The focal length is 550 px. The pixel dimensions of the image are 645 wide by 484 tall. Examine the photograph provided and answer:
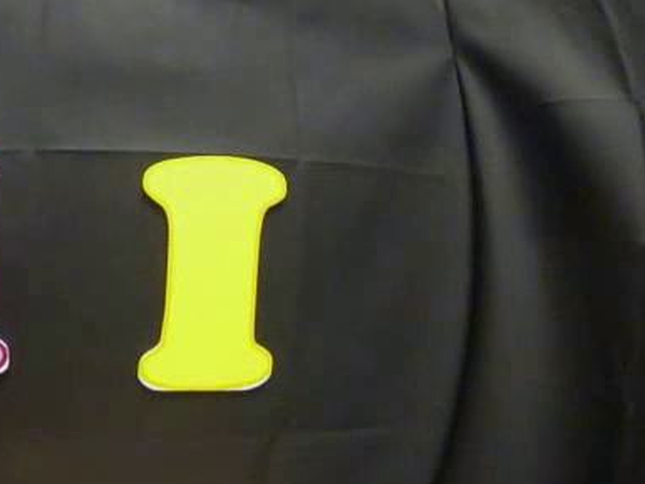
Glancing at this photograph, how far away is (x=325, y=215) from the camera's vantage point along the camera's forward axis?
0.68 metres

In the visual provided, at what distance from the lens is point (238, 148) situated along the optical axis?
638 millimetres

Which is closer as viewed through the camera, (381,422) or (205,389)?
(205,389)

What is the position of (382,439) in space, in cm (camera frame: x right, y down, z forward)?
(10.8, 31.1, 74.0)

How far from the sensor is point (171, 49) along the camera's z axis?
1.990ft

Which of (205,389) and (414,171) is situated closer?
(205,389)

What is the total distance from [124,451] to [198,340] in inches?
7.57

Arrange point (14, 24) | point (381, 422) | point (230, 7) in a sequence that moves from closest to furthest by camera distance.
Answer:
point (14, 24)
point (230, 7)
point (381, 422)

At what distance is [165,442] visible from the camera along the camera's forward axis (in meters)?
0.62

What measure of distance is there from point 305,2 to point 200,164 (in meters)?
0.31

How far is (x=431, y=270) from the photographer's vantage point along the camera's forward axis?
0.75 m

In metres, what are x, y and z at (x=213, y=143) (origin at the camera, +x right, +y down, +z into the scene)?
(-0.124, -0.134, 0.626)

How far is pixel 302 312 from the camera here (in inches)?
26.64

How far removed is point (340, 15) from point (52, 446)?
0.76 meters

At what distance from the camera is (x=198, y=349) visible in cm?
62.3

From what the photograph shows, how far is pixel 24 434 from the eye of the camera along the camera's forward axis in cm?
55.0

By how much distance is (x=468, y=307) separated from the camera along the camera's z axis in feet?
2.56

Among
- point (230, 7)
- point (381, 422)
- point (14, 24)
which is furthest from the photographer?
point (381, 422)

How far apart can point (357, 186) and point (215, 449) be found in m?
0.43

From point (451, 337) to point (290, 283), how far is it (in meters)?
0.27

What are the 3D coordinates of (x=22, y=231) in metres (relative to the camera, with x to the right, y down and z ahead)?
(-0.334, -0.018, 0.537)

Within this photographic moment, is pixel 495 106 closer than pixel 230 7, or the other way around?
pixel 230 7

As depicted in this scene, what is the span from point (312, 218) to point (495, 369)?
0.36m
